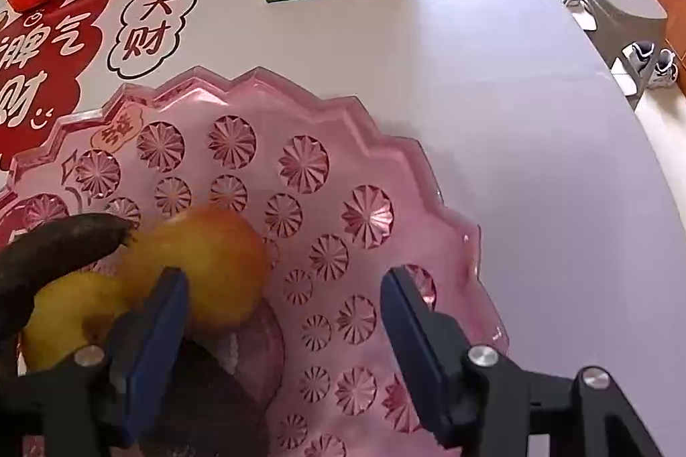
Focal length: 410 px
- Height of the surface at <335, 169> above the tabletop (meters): 0.048
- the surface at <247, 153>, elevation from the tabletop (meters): 0.041
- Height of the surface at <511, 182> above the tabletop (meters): 0.000
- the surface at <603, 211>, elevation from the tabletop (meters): 0.000
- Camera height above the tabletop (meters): 0.216
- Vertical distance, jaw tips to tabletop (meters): 0.088
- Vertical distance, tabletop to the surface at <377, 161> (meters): 0.061
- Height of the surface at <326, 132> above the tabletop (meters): 0.058
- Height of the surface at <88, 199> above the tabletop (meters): 0.038
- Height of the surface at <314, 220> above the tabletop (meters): 0.029
